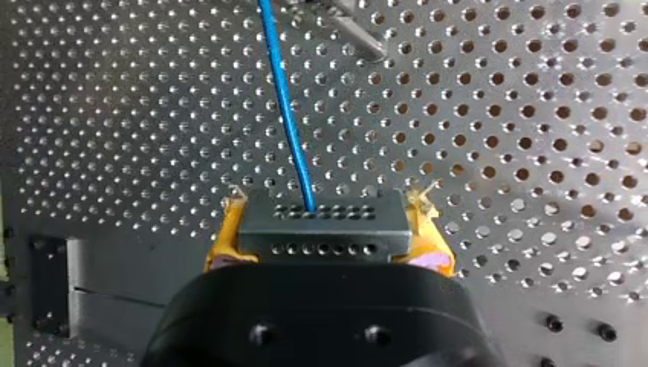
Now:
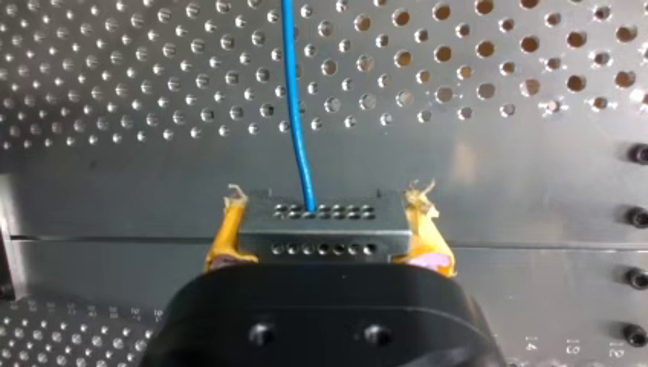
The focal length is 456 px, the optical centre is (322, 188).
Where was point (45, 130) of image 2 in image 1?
[117, 214]
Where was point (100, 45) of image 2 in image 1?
[172, 161]
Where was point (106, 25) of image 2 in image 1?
[179, 149]
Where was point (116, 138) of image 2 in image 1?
[171, 229]
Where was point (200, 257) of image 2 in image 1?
hidden
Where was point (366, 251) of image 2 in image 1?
moved
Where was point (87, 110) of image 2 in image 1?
[154, 206]
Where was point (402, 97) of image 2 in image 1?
hidden
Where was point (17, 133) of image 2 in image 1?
[95, 212]
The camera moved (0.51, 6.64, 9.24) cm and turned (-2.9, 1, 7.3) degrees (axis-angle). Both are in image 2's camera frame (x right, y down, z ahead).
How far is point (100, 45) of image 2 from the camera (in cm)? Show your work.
Same point in image 1: (172, 161)
Lens distortion: small
Without the rotation = (172, 161) rotated by (2.9, -1, -7.3) degrees = (159, 158)
Parallax in y = 158 - 45 = 113 px
Pixels from centre = 158 - 188 = -30 px
Depth = (focal length * move down - pixels from centre * move ahead) / parallax = (456 * 6.64 - (-30) * 9.24) / 113 = (3027.84 - (-277.2)) / 113 = 3305.04 / 113 = 29.2 cm
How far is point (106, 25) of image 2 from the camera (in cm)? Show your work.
Same point in image 1: (179, 149)
Lens distortion: small
Without the rotation = (179, 149) rotated by (2.9, -1, -7.3) degrees = (164, 145)
Parallax in y = 145 - 25 = 120 px
Pixels from centre = 145 - 188 = -43 px
Depth = (focal length * move down - pixels from centre * move ahead) / parallax = (456 * 6.64 - (-43) * 9.24) / 120 = (3027.84 - (-397.32)) / 120 = 3425.16 / 120 = 28.5 cm
